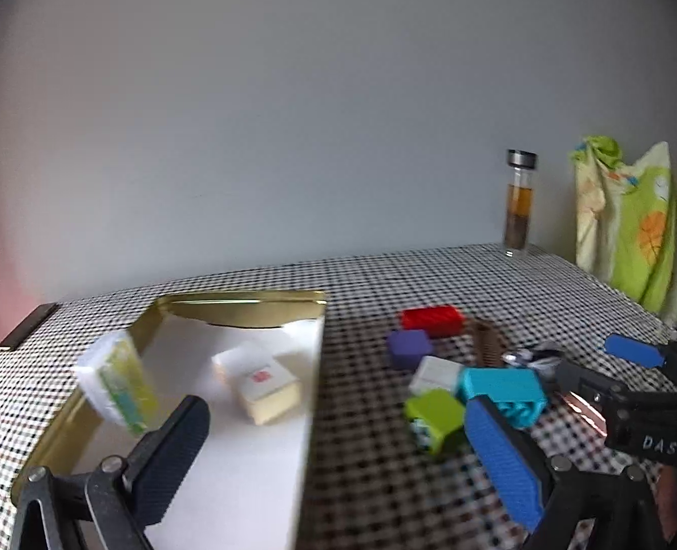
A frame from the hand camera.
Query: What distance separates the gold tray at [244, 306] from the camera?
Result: Roughly 0.320 m.
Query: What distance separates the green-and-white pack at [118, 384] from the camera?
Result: Roughly 0.167 m.
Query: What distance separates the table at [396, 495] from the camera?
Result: Roughly 0.149 m.
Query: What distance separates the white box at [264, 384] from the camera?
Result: Roughly 0.207 m.
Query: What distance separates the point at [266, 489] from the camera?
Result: Roughly 0.150 m.
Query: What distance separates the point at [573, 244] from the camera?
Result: Roughly 0.670 m.
